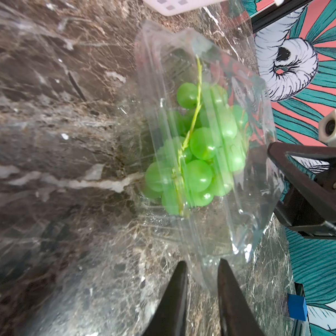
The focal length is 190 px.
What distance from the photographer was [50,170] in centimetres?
10.9

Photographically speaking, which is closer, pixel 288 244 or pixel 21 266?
pixel 21 266

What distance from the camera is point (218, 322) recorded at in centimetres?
18.9

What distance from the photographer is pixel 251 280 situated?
25.8 centimetres

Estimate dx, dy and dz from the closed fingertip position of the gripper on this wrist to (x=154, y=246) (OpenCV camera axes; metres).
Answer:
(-0.026, 0.007, 0.053)

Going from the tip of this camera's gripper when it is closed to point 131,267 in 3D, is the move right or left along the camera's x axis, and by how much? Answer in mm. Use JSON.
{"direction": "left", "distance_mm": 40}

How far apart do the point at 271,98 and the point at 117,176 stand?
55.0cm

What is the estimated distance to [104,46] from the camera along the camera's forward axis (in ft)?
0.464

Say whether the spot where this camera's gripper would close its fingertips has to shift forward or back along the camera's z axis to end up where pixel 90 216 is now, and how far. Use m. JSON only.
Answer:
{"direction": "forward", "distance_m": 0.024}

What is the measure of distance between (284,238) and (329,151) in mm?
350

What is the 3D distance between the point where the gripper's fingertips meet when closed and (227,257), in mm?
30

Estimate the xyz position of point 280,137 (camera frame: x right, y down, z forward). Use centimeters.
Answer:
(33.0, -8.5, 50.6)

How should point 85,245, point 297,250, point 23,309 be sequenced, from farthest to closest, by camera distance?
1. point 297,250
2. point 85,245
3. point 23,309

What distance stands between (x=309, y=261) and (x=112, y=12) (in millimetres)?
640

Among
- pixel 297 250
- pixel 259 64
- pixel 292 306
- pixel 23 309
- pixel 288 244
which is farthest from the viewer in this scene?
pixel 259 64

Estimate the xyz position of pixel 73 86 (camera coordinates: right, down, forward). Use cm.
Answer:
(-5.4, -4.6, 12.3)

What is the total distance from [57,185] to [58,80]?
55 millimetres

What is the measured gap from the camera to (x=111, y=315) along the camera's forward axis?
0.392 ft

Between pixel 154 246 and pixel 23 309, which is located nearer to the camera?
pixel 23 309

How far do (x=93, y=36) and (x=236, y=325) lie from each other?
168 mm

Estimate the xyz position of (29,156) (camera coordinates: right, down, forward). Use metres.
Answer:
(-0.065, -0.005, 0.104)

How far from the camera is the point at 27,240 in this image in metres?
0.099

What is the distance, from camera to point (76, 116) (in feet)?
0.398

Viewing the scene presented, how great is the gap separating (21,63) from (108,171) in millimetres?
66

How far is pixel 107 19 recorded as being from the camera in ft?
0.479

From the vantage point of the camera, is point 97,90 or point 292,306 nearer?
point 97,90

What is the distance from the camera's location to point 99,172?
0.126 meters
